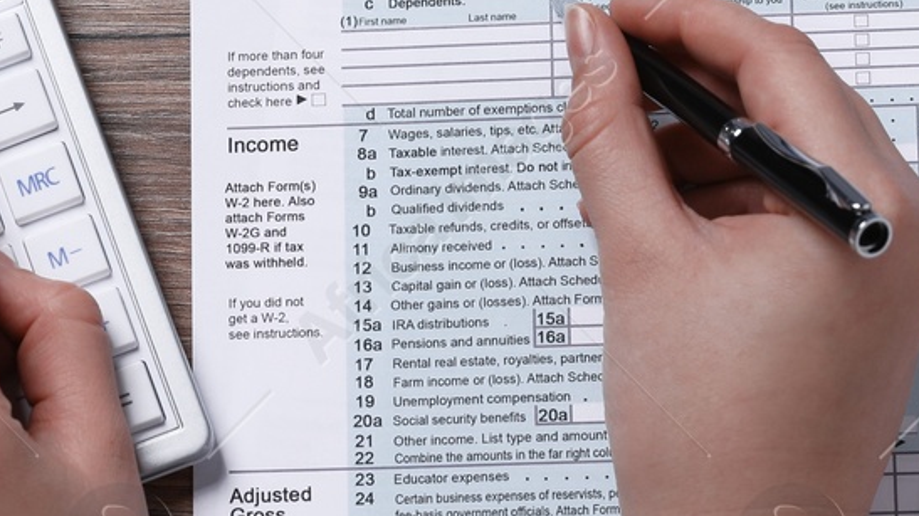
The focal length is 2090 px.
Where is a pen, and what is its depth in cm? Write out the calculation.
Position in the image: (765, 153)
Edge pixels: (627, 46), (886, 242)
Size in pixels = √((886 − 627)² + (242 − 46)²) = 325 px
True size ≈ 6.1 cm
Distance = focal length × true size / size in pixels = 2090 × 6.1 / 325 = 39.2 cm
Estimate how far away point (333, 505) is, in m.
0.453
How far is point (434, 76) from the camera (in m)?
0.462
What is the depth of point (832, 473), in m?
0.413
